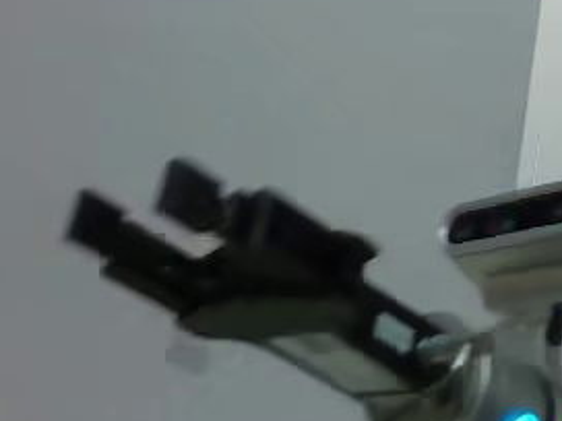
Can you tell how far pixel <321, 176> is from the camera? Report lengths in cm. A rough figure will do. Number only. 88
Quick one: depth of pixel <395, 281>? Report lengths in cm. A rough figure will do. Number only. 85
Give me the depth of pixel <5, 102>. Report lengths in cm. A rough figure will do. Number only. 92
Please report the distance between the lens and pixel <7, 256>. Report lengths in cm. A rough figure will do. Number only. 90
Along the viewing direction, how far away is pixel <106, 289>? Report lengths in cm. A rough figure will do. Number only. 88
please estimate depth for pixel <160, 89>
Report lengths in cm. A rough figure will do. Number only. 91
